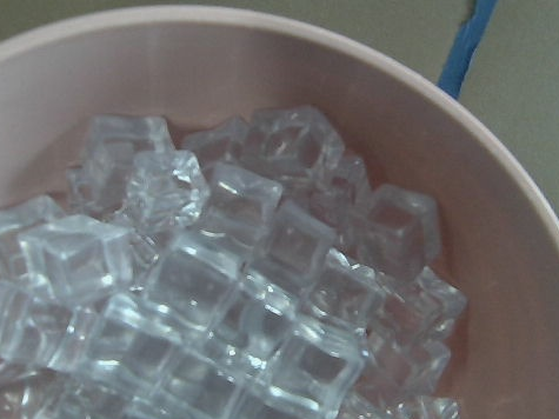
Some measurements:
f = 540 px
Q: Give the depth of the point at (5,219) relative to the camera. Use cm. Just the number.
A: 17
Q: What's the length of the vector from the point at (2,383) to the point at (60,330) in cm? Just the number.
A: 3
Q: So how far away from us is the point at (355,173) in this picture in cm? Just the number.
A: 18
